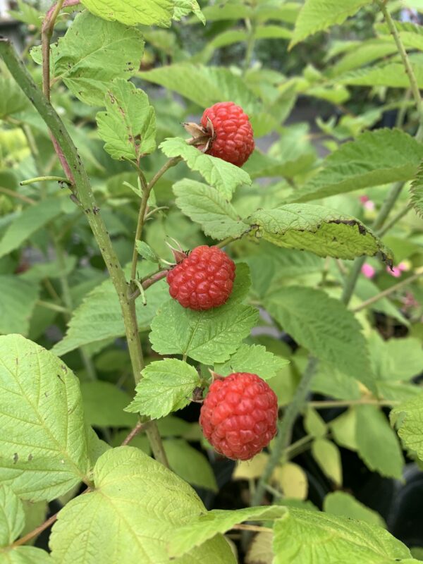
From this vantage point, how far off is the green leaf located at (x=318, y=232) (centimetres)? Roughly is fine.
18 centimeters
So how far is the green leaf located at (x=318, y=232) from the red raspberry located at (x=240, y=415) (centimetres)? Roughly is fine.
5 centimeters
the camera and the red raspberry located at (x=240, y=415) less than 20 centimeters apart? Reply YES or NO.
YES
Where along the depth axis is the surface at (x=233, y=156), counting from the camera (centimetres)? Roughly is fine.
18 centimeters
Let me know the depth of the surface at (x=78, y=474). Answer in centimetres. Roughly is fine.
17 centimeters
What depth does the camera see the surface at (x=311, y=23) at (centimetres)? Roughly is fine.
26 centimeters
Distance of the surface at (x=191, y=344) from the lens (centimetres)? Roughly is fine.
19 centimeters
